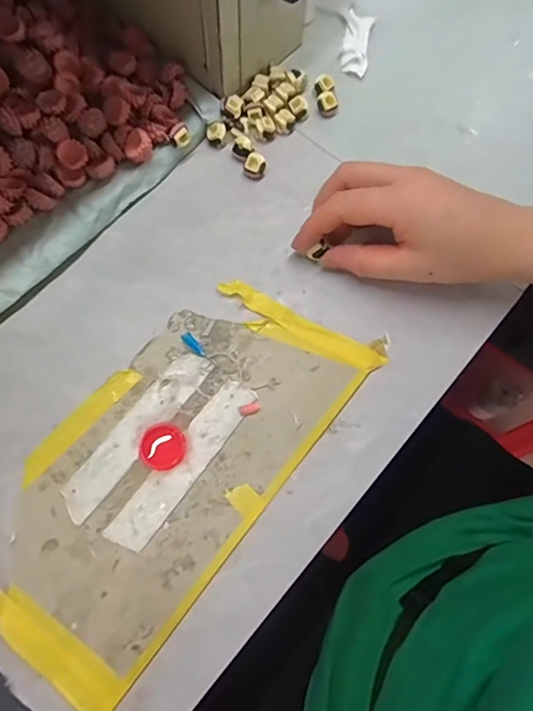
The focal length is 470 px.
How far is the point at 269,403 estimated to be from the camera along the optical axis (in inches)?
11.75

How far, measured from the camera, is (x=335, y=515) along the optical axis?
0.934 ft

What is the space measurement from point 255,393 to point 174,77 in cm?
24.7

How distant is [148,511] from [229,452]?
5.8 cm

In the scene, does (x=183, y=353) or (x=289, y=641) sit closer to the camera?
(x=183, y=353)

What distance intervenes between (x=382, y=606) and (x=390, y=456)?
14.7 centimetres

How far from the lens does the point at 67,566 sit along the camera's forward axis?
0.266 meters

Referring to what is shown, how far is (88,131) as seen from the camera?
1.063ft

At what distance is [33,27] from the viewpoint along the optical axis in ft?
1.065

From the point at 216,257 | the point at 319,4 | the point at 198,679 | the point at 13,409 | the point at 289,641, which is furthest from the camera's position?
the point at 289,641

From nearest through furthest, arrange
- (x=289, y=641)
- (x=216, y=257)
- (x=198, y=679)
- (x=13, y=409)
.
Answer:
(x=198, y=679) → (x=13, y=409) → (x=216, y=257) → (x=289, y=641)

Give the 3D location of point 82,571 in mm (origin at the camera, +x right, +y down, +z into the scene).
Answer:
(-102, 120, 265)

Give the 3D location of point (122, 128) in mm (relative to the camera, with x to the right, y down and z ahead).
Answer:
(-103, -161, 330)

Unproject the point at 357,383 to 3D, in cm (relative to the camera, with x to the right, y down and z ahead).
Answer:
(5.9, 1.8, 30.5)

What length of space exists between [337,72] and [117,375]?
0.313 m

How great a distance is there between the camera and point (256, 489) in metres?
0.285

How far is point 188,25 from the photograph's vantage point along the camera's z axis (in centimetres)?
32.8

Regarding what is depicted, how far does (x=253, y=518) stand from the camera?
27.9cm

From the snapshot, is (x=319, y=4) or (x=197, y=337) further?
(x=319, y=4)

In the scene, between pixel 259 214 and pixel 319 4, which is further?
pixel 319 4

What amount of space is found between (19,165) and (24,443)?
187 millimetres

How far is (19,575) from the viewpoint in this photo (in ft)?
0.866

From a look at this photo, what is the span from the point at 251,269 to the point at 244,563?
18.8cm
